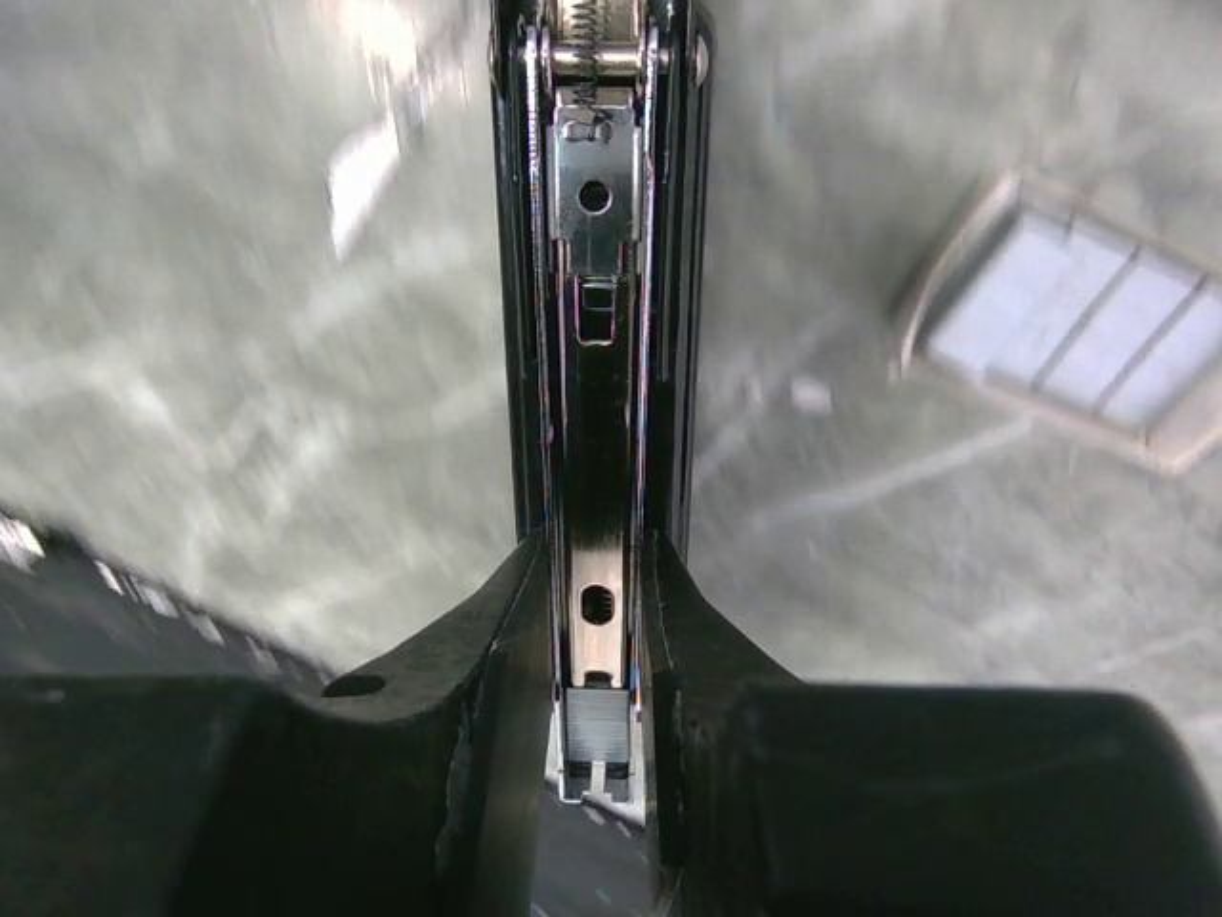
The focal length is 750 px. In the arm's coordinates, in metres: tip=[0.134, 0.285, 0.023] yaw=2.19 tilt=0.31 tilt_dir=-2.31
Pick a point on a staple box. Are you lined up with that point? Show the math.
Staple box: at (1079, 316)
Where the gripper would land: (598, 548)
Gap right in the image ≈ 0.081 m
Gap up in the image ≈ 0.048 m
Image right, in the arm's axes = (cos(yaw), sin(yaw)) = (cos(2.19), sin(2.19)) = (-0.580, 0.814)
Image up, in the arm's axes = (-sin(yaw), cos(yaw)) = (-0.814, -0.580)
Move = gap right × image right + gap up × image up = 0.081 × (-0.580, 0.814) + 0.048 × (-0.814, -0.580) = (-0.086, 0.038) m
New position = tip + move = (0.134, 0.285) + (-0.086, 0.038) = (0.048, 0.323) m
Length of the move = √((-0.086)² + 0.038²) = 0.094 m
Lined up (within 0.02 m)? 0.094 ≥ 0.02, so no
